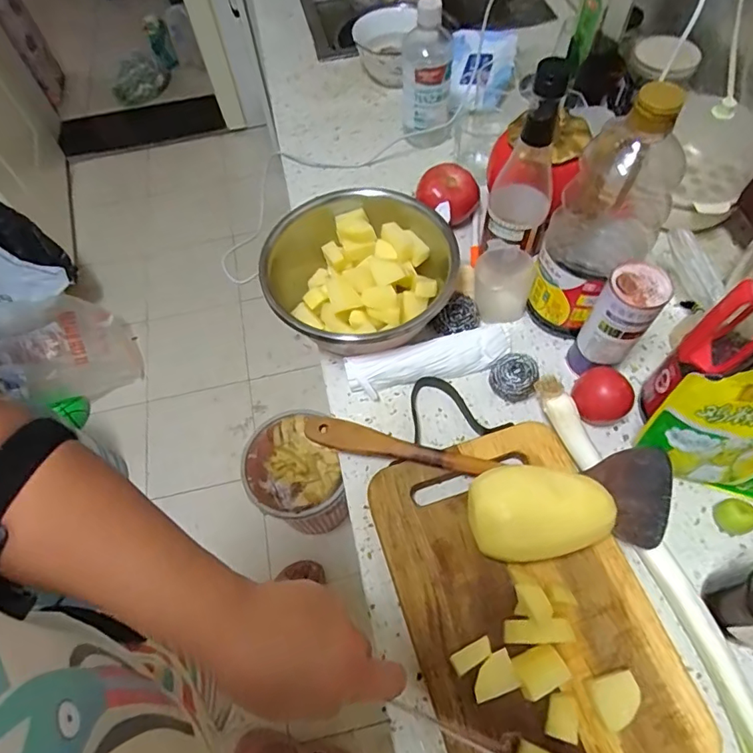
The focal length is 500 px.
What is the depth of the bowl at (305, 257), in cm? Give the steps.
Endpoints: (259, 269), (460, 269)
True size ≈ 23.3 cm
Size in pixels = 460 − 259 = 201 px
Distance from the camera = focal length × true size ÷ size in pixels = 500 × 23.3 ÷ 201 = 58.0 cm
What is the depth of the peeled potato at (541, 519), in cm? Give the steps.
Endpoints: (467, 512), (616, 512)
True size ≈ 12.8 cm
Size in pixels = 616 − 467 = 149 px
Distance from the camera = focal length × true size ÷ size in pixels = 500 × 12.8 ÷ 149 = 43.0 cm
